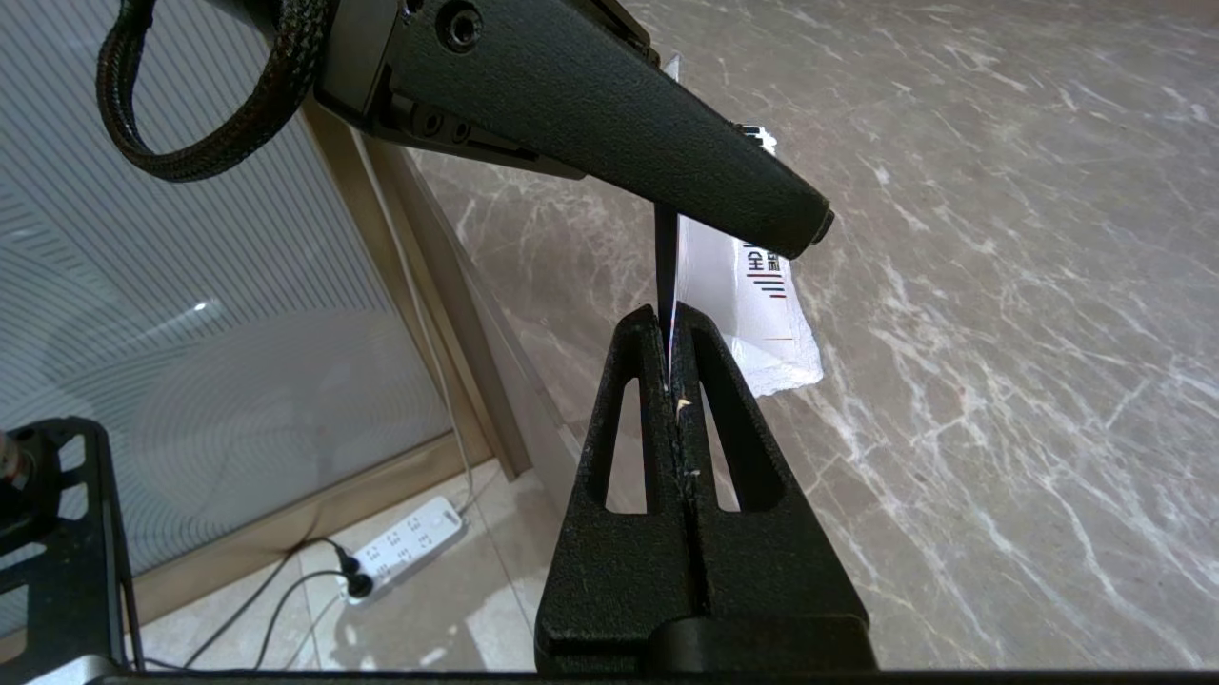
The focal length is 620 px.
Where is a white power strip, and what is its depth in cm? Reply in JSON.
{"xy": [425, 534], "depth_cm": 107.5}
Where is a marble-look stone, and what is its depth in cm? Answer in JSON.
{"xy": [996, 127], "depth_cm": 33.7}
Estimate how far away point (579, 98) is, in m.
0.094
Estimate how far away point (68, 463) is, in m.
0.459
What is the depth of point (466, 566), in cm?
106.5
